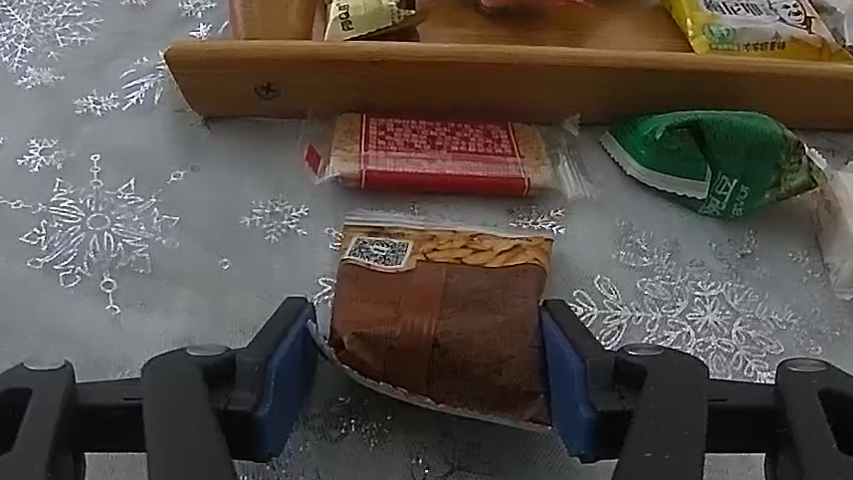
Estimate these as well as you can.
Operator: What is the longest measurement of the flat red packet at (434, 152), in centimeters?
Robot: 7.6cm
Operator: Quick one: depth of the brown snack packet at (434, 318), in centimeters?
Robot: 14.0cm
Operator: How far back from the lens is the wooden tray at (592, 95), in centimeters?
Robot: 23.5cm
